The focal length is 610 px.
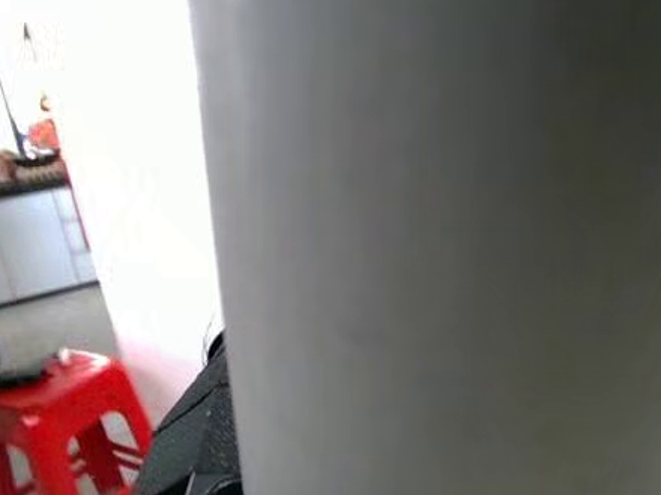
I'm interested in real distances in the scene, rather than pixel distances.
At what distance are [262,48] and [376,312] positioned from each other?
0.020m

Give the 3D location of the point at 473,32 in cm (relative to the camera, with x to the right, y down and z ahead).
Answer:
(0.8, -1.2, 3.5)

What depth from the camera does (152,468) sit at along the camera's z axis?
6.8cm

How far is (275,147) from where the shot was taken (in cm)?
4.3

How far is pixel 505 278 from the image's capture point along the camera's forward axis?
41 millimetres

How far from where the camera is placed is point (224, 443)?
0.226ft

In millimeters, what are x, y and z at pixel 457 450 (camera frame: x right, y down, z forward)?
(10, 16, 48)

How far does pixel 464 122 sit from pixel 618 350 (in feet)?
0.065

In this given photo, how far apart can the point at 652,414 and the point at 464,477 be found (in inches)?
0.60

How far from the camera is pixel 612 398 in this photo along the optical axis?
0.044 m

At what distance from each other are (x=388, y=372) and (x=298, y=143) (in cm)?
1.9

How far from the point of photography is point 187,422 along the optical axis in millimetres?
74

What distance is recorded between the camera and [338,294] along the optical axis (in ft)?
0.148

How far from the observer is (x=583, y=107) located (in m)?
0.035

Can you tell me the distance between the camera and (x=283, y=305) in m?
0.049

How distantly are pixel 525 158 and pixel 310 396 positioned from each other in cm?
2.7

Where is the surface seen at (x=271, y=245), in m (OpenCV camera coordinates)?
(-0.005, 0.000, 0.047)
